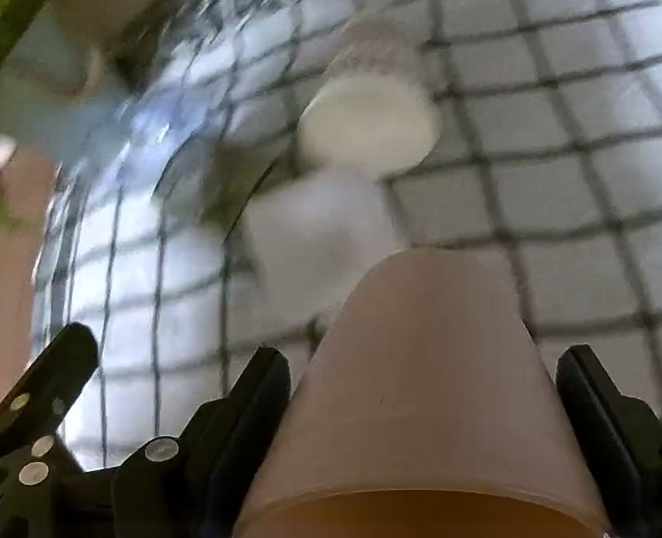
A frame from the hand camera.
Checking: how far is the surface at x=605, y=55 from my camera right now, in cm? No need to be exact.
25 cm.

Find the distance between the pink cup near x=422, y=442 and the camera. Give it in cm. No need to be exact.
7 cm.

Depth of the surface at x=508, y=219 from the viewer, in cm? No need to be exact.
24 cm.

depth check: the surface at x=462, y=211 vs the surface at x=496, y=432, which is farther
The surface at x=462, y=211.

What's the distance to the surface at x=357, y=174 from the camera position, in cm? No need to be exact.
22 cm.

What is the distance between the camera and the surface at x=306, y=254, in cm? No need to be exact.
22 cm.

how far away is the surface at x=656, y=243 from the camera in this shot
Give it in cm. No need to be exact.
20 cm.

